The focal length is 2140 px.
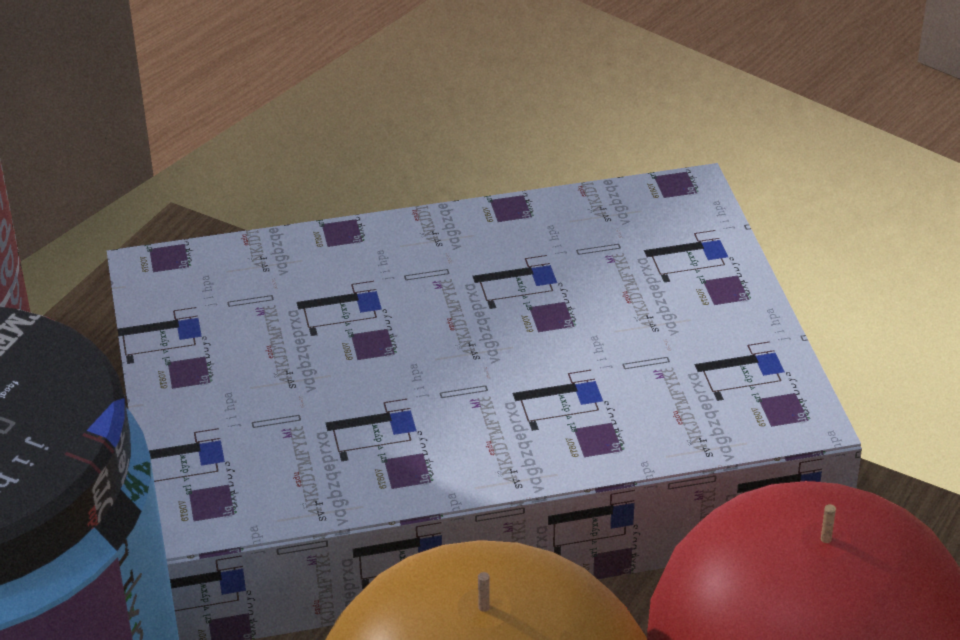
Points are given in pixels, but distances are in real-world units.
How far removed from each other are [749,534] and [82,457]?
16.1cm

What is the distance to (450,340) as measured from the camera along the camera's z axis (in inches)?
24.02

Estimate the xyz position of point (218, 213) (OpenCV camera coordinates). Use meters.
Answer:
(-0.087, -0.036, 0.714)

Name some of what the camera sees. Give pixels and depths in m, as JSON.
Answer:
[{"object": "book", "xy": [462, 389], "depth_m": 0.594}]

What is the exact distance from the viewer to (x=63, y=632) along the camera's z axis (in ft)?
1.425

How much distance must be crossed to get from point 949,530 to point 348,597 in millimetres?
170

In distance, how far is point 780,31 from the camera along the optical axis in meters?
2.454

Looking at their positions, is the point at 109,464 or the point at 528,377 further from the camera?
the point at 528,377

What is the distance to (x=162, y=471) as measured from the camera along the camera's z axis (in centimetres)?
57.1

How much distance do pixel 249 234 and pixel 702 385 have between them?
0.489ft

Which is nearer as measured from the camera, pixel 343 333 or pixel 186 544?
pixel 186 544

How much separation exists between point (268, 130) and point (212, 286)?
0.133 m

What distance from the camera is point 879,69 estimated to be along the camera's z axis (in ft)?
7.852

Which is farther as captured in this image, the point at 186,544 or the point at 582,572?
the point at 186,544

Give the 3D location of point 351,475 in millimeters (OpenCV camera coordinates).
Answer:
(-34, 41, 569)

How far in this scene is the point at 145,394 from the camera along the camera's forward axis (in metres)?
0.594

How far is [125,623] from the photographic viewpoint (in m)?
0.451

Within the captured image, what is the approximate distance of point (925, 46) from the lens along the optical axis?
7.804 ft
